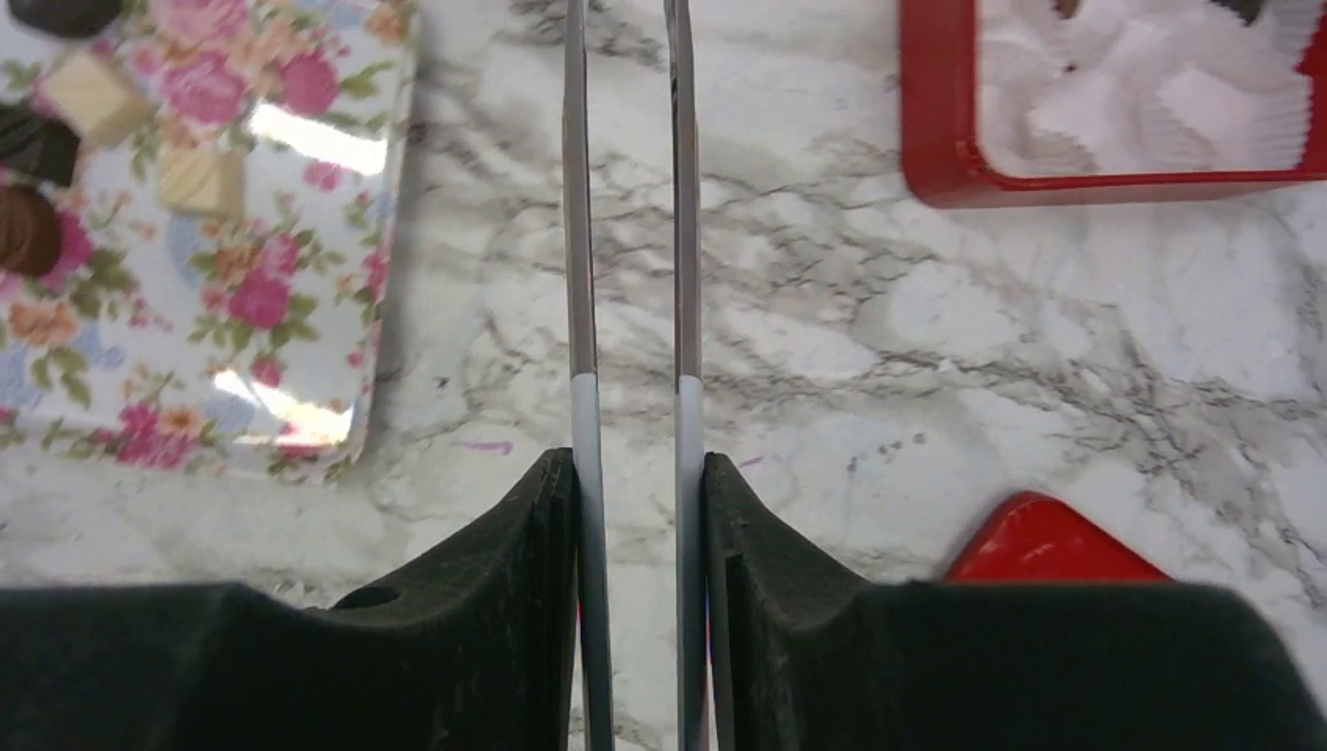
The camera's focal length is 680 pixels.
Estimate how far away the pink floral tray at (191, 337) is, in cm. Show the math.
True size ≈ 13.3 cm
Opposite edges: (58, 205), (390, 249)
Size in pixels = √((390 - 58)² + (249 - 205)²) = 335 px
Distance = focal length × true size / size in pixels = 680 × 13.3 / 335 = 27.0 cm
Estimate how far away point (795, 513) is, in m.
0.325
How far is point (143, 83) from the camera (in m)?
0.271
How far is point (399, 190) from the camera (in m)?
0.290
